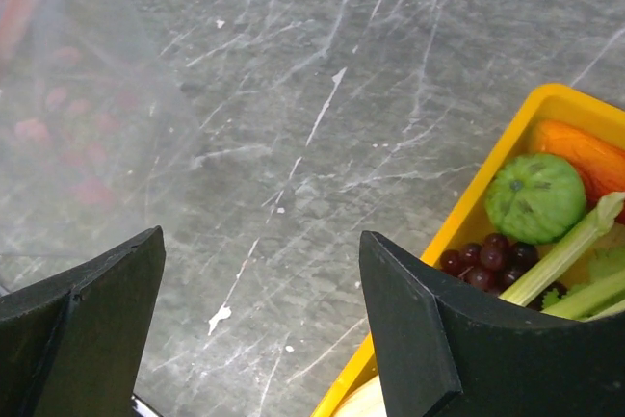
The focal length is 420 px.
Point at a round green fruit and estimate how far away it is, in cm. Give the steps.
Pixel: (535, 193)
Edge pixels: (502, 232), (569, 165)
Size in the image = sqrt((569 - 502)^2 + (232 - 165)^2) = 95 px
Physical size ≈ 7.0 cm
Depth = focal length * physical size / size in the image = 420 * 7.0 / 95 = 30.9 cm
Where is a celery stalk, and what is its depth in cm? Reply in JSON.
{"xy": [595, 224], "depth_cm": 29.8}
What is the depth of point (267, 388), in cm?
42.0
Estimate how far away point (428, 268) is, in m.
0.10
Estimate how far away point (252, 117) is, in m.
0.49
